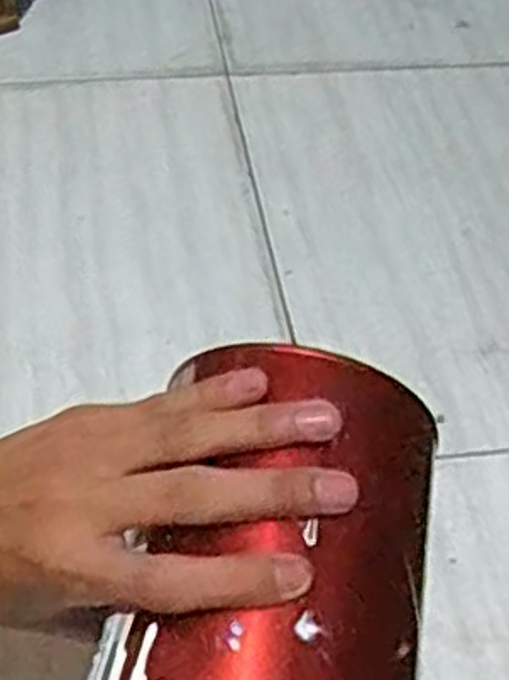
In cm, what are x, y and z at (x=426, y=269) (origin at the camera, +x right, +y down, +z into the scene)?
(13.4, -5.7, 76.7)

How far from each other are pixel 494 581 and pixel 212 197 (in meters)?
0.354

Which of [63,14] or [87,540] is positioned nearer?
[87,540]

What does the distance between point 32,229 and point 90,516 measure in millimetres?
461

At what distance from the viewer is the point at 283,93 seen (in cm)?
87.1

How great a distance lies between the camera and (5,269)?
2.367 feet

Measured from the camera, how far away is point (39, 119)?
2.683 feet

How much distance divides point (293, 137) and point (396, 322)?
0.202m

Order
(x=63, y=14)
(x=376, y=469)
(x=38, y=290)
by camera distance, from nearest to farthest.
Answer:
(x=376, y=469) → (x=38, y=290) → (x=63, y=14)

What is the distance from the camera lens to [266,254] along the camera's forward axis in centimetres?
76.3

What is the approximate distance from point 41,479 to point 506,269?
52.9 cm

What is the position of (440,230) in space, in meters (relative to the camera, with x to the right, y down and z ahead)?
(0.150, -0.090, 0.791)

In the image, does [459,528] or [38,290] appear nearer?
[459,528]

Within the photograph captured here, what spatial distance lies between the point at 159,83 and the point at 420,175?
0.821 feet

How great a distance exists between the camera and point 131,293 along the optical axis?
2.375 feet

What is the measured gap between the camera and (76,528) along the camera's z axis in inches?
12.79

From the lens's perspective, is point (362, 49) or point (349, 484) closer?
point (349, 484)

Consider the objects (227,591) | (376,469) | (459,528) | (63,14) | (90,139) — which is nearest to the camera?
(227,591)

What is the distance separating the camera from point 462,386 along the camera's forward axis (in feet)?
2.333

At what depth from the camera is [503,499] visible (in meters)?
0.663

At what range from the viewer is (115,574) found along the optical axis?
305 mm

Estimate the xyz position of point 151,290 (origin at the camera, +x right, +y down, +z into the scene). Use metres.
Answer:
(-0.079, -0.038, 0.726)

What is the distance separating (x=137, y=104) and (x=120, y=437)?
1.855 feet
